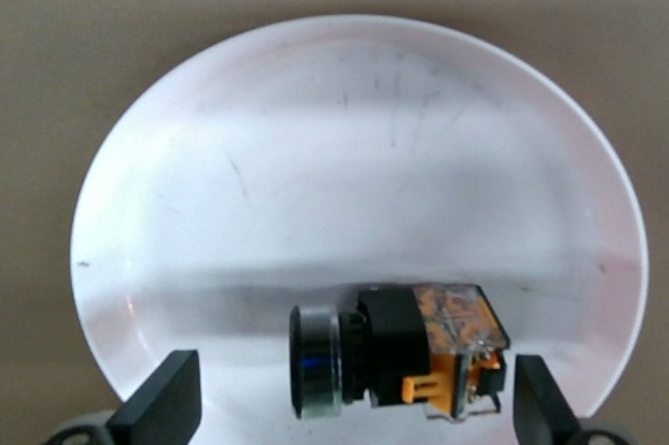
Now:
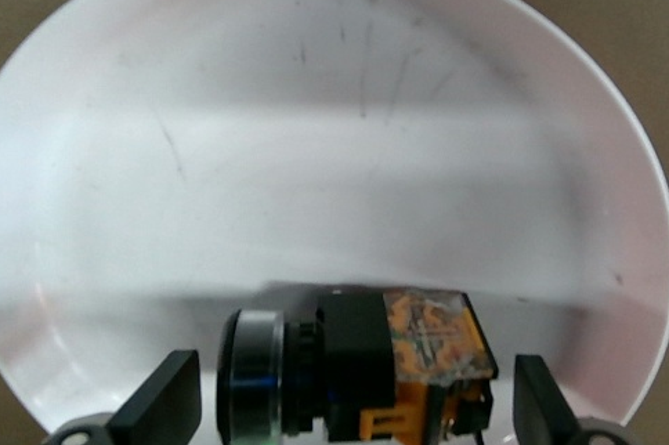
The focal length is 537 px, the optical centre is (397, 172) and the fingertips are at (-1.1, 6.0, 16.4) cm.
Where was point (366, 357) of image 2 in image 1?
[405, 337]
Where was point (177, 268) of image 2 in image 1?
[240, 274]
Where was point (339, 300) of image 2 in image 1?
[377, 295]
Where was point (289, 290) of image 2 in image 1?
[334, 289]
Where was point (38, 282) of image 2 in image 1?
[127, 292]
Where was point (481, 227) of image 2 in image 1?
[489, 228]
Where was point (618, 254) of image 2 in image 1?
[599, 249]
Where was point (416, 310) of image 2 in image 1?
[440, 300]
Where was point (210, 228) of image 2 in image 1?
[269, 239]
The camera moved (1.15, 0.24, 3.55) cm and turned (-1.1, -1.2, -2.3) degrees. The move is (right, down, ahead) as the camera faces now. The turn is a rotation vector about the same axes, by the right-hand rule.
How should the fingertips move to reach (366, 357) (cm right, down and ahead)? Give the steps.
In image 1: (405, 337)
Lens distortion: small
Without the rotation = (405, 337) rotated by (1.1, 1.2, 2.3) degrees = (410, 326)
Shift in x = 410 − 366 = 44 px
Pixels from centre = 410 − 397 = 13 px
Depth = (focal length × move right − pixels from centre × move ahead) ÷ shift = (537 × 1.15 − 13 × 3.55) ÷ 44 = (617.55 − 46.15) ÷ 44 = 571.4 ÷ 44 = 13.0 cm
Right of the camera = (x − centre x) × depth ÷ focal length = (366 − 397) × 13.0 ÷ 537 = -0.8 cm
Down from the camera = (y − centre y) × depth ÷ focal length = (357 − 172) × 13.0 ÷ 537 = 4.5 cm
From the fingertips = (right, down, depth) − fingertips = (-0.8, 4.5, 13.0) − (-1.1, 6.0, 16.4) = (0.3, -1.5, -3.4) cm
Between the fingers? no
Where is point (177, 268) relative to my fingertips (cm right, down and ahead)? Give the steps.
In image 1: (240, 274)
Lens distortion: small
Without the rotation = (240, 274) rotated by (1.1, 1.2, 2.3) degrees = (249, 257)
Shift in x = 249 − 177 = 72 px
Pixels from centre = 249 − 397 = -148 px
Depth = (focal length × move right − pixels from centre × move ahead) ÷ shift = (537 × 1.15 − (-148) × 3.55) ÷ 72 = (617.55 − (-525.4)) ÷ 72 = 1142.95 ÷ 72 = 15.9 cm
Right of the camera = (x − centre x) × depth ÷ focal length = (177 − 397) × 15.9 ÷ 537 = -6.5 cm
Down from the camera = (y − centre y) × depth ÷ focal length = (268 − 172) × 15.9 ÷ 537 = 2.8 cm
From the fingertips = (right, down, depth) − fingertips = (-6.5, 2.8, 15.9) − (-1.1, 6.0, 16.4) = (-5.4, -3.2, -0.5) cm
Between the fingers? no
